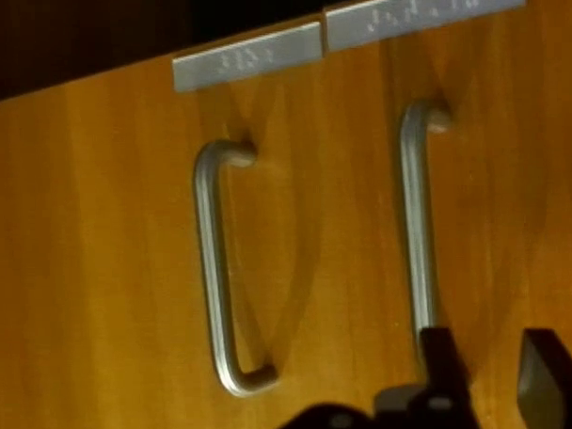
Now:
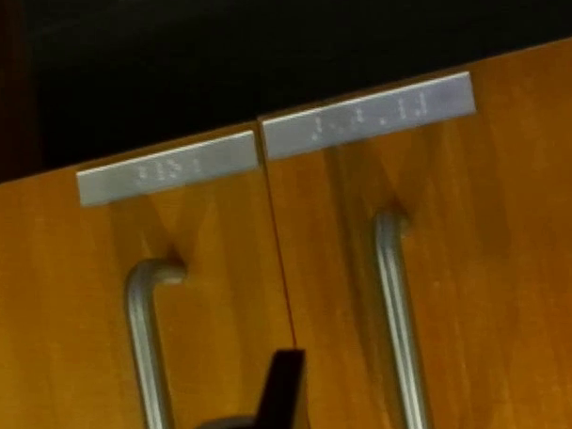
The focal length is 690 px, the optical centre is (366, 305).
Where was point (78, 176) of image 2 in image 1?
[173, 63]
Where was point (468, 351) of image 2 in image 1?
[494, 246]
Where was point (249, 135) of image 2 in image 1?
[316, 26]
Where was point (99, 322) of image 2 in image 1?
[185, 196]
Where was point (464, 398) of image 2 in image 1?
[486, 290]
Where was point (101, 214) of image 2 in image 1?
[190, 99]
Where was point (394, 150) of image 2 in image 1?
[444, 42]
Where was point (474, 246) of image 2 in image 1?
[511, 143]
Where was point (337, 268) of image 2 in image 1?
[382, 158]
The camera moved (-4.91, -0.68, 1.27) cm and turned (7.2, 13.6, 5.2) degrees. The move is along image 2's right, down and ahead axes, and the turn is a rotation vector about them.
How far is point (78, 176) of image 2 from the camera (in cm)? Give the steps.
Match in image 1: (173, 63)
Lens distortion: small
Corrected for the turn = (173, 63) rotated by (-7.2, -13.6, -5.2) degrees = (-29, 164)
Disparity in x = -29 − 78 = -107 px
Pixels from centre = -29 − 366 = -395 px
Depth = (focal length × move right − pixels from centre × move ahead) / disparity = (690 × (-4.91) − (-395) × 1.27) / (-107) = (-3387.9 − (-501.65)) / (-107) = -2886.25 / (-107) = 27.0 cm
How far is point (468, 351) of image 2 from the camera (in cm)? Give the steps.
Match in image 1: (494, 246)
Lens distortion: small
Corrected for the turn = (494, 246) rotated by (-7.2, -13.6, -5.2) degrees = (327, 330)
Disparity in x = 327 − 468 = -141 px
Pixels from centre = 327 − 366 = -39 px
Depth = (focal length × move right − pixels from centre × move ahead) / disparity = (690 × (-4.91) − (-39) × 1.27) / (-141) = (-3387.9 − (-49.53)) / (-141) = -3338.37 / (-141) = 23.7 cm
